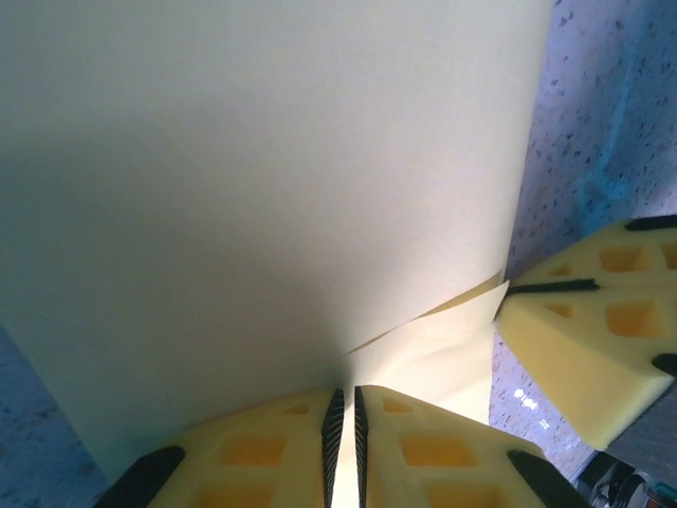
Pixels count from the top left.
For this image, is pixel (531, 197) less than 2 inches away from the camera?
A. Yes B. No
B
I'm trying to figure out if pixel (648, 334) or pixel (493, 445) is closer to the camera. Which?
A. pixel (493, 445) B. pixel (648, 334)
A
delta depth pixel (569, 451) vs pixel (567, 82)?
A. 6 inches B. 3 inches C. 12 inches
A
